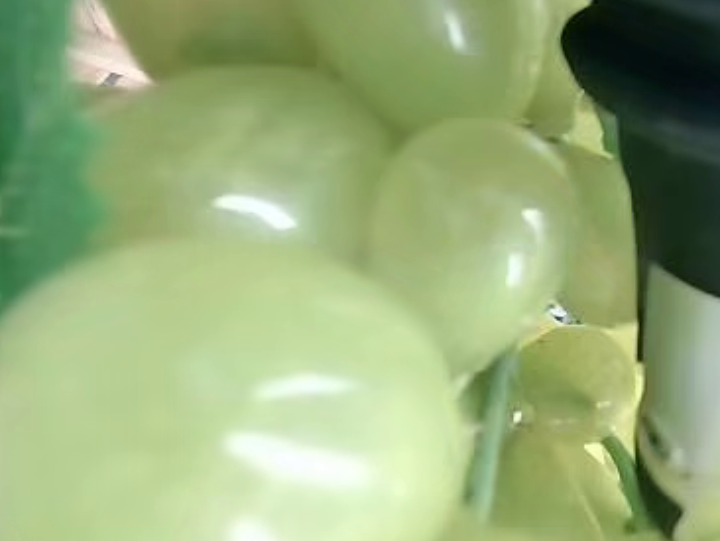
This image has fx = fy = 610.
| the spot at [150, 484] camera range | 4 centimetres. |
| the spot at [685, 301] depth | 7 centimetres. |
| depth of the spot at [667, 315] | 7 centimetres. |
